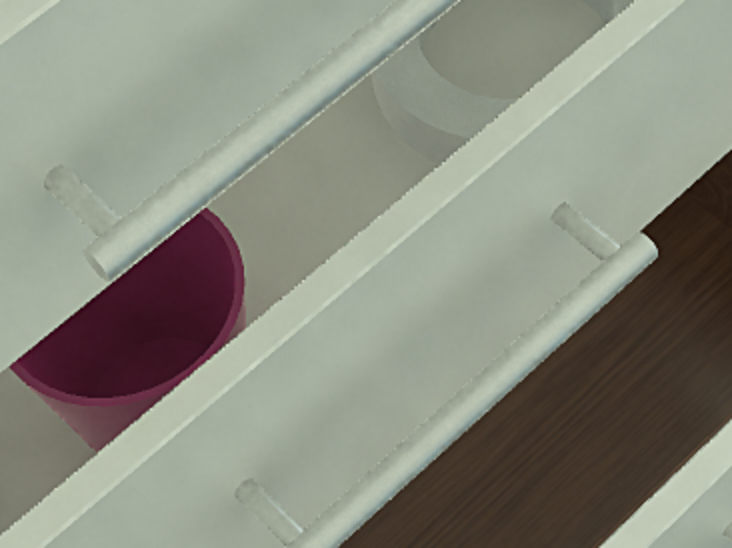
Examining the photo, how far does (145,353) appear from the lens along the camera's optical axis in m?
0.68

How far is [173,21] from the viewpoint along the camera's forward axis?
1.643ft

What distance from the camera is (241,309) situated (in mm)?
601

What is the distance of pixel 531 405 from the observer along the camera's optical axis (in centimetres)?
80.0

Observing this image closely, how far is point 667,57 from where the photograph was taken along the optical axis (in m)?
0.62

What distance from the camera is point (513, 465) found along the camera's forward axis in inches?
30.95

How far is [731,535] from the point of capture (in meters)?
0.70

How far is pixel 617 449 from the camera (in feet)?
2.57

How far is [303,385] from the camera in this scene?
0.58m

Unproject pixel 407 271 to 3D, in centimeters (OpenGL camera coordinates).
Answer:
(1.3, 0.1, -58.1)
